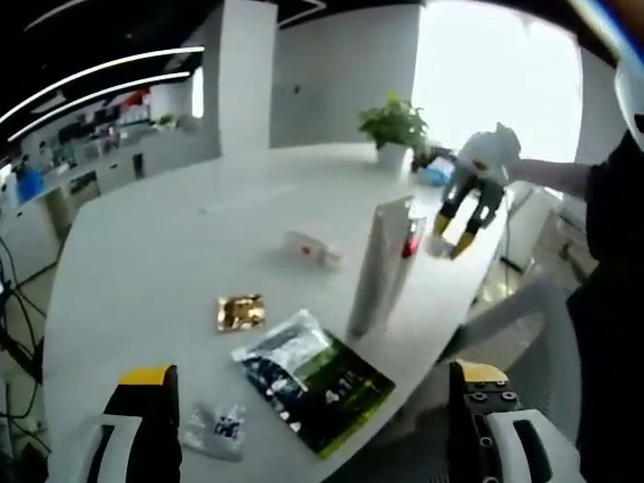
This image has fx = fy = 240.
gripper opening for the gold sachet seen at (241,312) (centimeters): 7
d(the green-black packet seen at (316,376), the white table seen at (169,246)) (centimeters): 39
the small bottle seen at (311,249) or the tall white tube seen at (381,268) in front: tall white tube
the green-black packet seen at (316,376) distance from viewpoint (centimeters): 24
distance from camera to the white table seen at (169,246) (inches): 17
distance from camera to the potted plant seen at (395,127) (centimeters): 87
